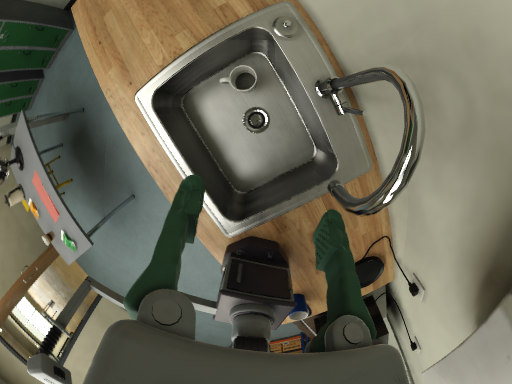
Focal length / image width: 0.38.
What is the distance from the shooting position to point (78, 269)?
2.296m

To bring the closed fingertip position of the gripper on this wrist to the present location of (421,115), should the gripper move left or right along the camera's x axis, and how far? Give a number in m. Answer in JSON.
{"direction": "right", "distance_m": 0.146}

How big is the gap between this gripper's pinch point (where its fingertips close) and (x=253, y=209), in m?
0.473

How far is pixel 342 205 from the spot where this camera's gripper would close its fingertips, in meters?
0.162

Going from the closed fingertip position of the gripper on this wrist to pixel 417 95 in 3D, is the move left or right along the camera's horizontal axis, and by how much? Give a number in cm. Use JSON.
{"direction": "right", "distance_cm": 14.9}

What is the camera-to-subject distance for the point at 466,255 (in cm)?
18.8

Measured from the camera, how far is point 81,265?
87.30 inches

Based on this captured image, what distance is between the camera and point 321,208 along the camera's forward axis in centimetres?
56.0

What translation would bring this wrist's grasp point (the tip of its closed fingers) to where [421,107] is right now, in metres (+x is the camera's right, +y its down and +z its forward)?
(0.148, -0.092, -0.014)

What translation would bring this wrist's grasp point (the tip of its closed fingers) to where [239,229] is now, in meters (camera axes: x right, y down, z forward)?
(-0.056, 0.104, 0.461)

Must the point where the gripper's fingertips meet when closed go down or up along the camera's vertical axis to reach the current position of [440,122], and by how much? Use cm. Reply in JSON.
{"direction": "up", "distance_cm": 11.6}

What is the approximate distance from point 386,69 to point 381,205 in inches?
6.29

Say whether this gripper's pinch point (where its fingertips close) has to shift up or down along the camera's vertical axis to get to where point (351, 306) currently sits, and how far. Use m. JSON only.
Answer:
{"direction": "down", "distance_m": 0.035}

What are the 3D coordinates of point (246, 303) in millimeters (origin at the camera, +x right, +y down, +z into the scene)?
(-24, 280, 432)

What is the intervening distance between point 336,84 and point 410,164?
26.7 cm

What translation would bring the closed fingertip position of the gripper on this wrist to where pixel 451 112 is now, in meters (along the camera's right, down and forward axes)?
(0.257, -0.120, 0.013)

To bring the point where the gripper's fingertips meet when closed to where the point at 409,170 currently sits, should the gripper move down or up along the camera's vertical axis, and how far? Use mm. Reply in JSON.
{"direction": "up", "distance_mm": 33}

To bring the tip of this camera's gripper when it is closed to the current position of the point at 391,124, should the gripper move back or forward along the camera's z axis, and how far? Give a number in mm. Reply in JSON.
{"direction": "forward", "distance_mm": 191}

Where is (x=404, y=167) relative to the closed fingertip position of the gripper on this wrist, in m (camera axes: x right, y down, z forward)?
(0.130, -0.036, 0.004)

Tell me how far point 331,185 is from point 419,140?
0.177 meters
